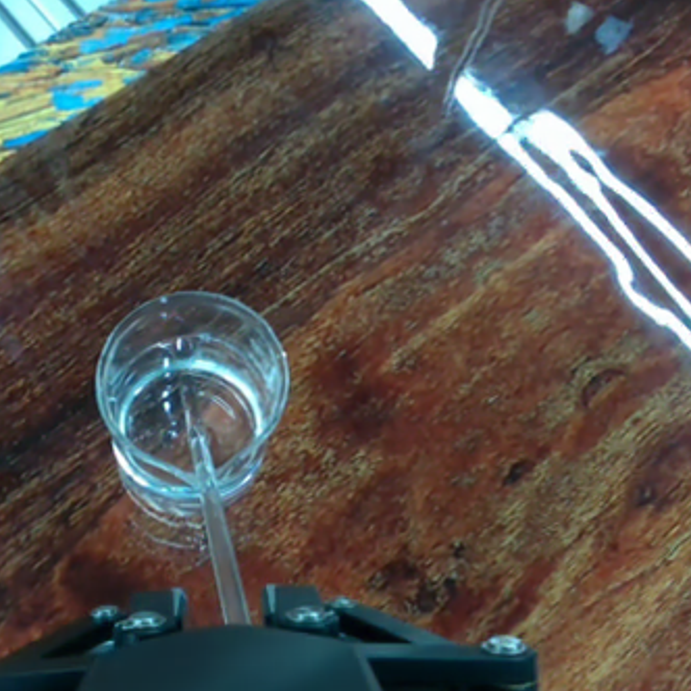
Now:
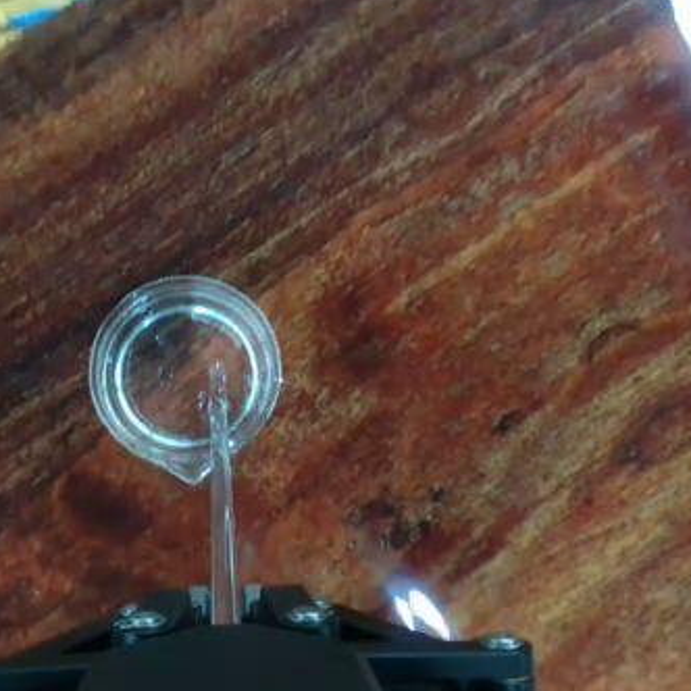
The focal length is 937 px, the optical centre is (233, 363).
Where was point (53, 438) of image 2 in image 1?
[53, 519]
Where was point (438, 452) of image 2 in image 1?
[452, 507]
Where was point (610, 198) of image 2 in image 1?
[575, 259]
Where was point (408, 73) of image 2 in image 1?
[372, 165]
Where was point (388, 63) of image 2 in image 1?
[352, 158]
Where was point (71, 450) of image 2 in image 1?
[72, 530]
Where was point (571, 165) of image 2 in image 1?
[532, 232]
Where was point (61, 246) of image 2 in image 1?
[57, 331]
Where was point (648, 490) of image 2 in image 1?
[671, 530]
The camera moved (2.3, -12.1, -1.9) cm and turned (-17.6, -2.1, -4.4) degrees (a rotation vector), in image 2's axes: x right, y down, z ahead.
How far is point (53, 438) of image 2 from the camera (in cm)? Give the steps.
In image 1: (53, 519)
Lens distortion: small
With the camera's turn undone = (53, 519) rotated by (17.6, 2.1, 4.4) degrees = (89, 216)
Disparity in y = 216 - 438 = -222 px
Pixels from centre = 216 - 363 = -147 px
Depth = (focal length * move down - pixels from centre * move ahead) / disparity = (937 * (-12.1) - (-147) * (-1.9)) / (-222) = (-11337.7 - 279.3) / (-222) = -11617 / (-222) = 52.3 cm
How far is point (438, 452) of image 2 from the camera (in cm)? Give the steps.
In image 1: (452, 507)
Lens distortion: small
With the camera's turn undone = (452, 507) rotated by (17.6, 2.1, 4.4) degrees = (488, 235)
Disparity in y = 235 - 452 = -217 px
Pixels from centre = 235 - 363 = -128 px
Depth = (focal length * move down - pixels from centre * move ahead) / disparity = (937 * (-12.1) - (-128) * (-1.9)) / (-217) = (-11337.7 - 243.2) / (-217) = -11580.9 / (-217) = 53.4 cm
